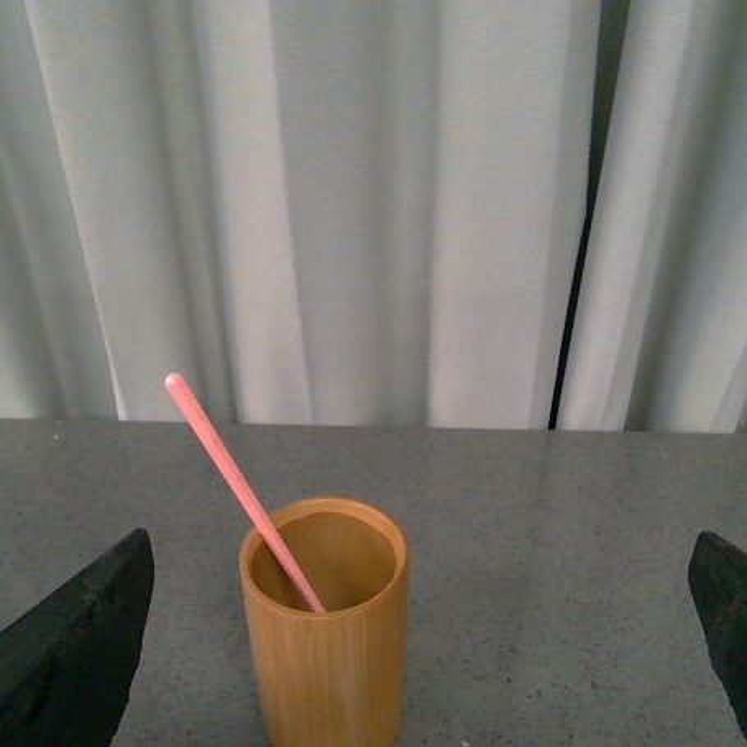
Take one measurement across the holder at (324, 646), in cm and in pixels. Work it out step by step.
Actual size ≈ 7.8 cm
Edge pixels: (250, 638), (406, 638)
Apparent size = 406 - 250 = 156 px
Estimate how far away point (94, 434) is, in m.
0.64
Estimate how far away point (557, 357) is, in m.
0.62
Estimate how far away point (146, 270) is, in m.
0.58
